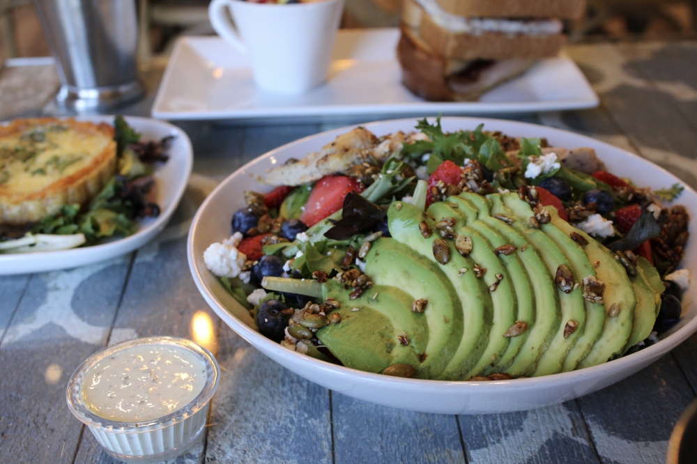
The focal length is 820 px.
**The length of the white plate at (347, 84) is what? A rough figure will do.**
The true length of the white plate at (347, 84), not its pixel size, is 341 millimetres.

**Measure the toasted bread slice at (449, 72) to the white plate at (347, 84), straight line. A rough figure will do.**
Measured in 3D, the distance from the toasted bread slice at (449, 72) to the white plate at (347, 84) is 84 millimetres.

**How wide do my fingers need to spread to hold the small white ramekin? A rough figure will do.**
Side to side, the width of the small white ramekin is about 55 millimetres.

**How far into the scene is the sliced avocado at (539, 289), counting from the camera? A rough figure will do.**
The distance between the camera and the sliced avocado at (539, 289) comes out to 347 millimetres.

